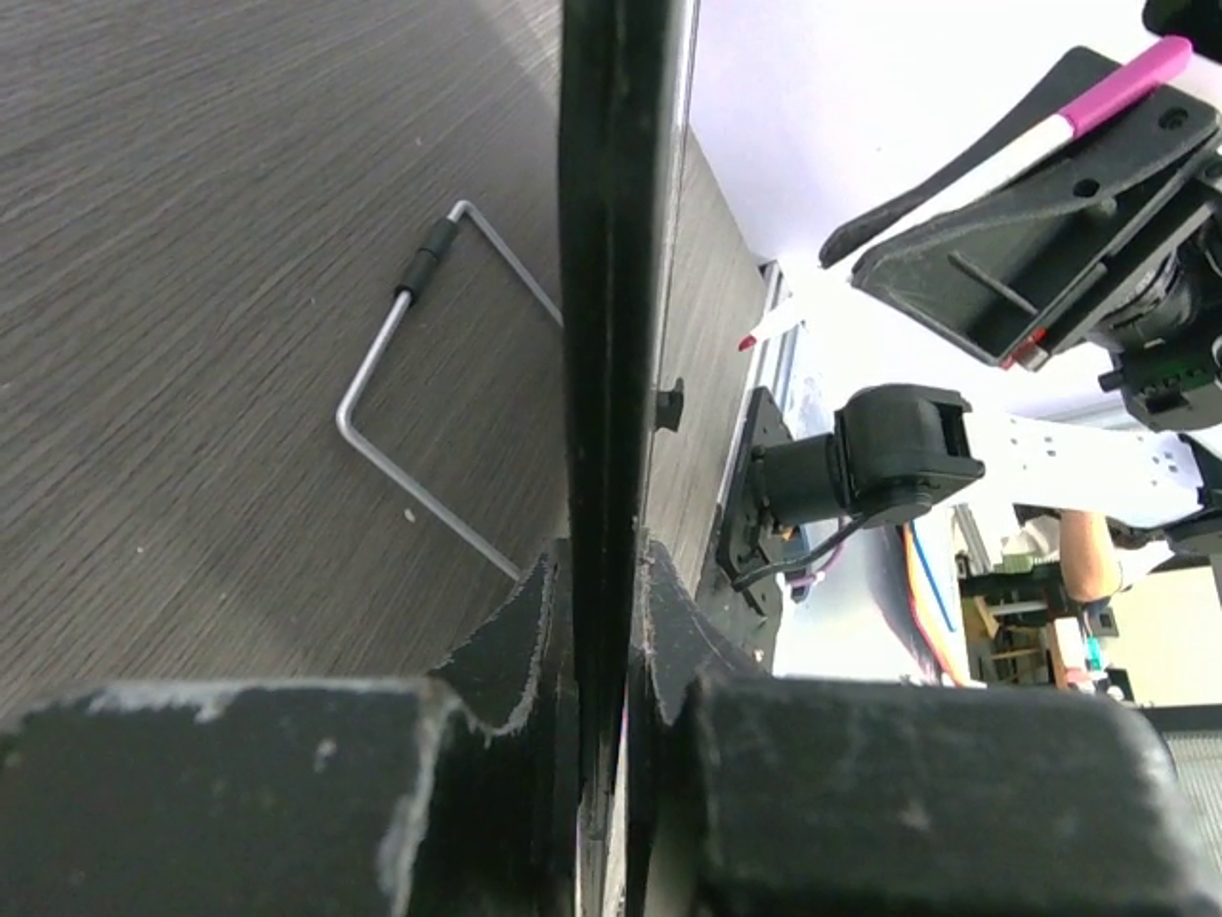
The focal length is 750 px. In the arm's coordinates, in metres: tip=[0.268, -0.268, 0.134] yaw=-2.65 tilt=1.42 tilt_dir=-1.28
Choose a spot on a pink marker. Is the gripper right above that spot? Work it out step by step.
Pink marker: pixel (1165, 58)
Spot straight below the gripper: (251, 637)
Offset right in the picture ~ 0.115 m
Offset up in the picture ~ 0.165 m
Picture right, in the arm's axes = (cos(yaw), sin(yaw)) = (cos(-2.65), sin(-2.65)) = (-0.882, -0.472)
Picture up, in the arm's axes = (-sin(yaw), cos(yaw)) = (0.472, -0.882)
Move = offset right * picture right + offset up * picture up = 0.115 * (-0.882, -0.472) + 0.165 * (0.472, -0.882) = (-0.024, -0.200) m
New position = tip + move = (0.268, -0.268) + (-0.024, -0.200) = (0.244, -0.468) m
Length of the move = sqrt((-0.024)**2 + (-0.200)**2) = 0.201 m
Lined up (within 0.02 m)? 0.201 >= 0.02, so no
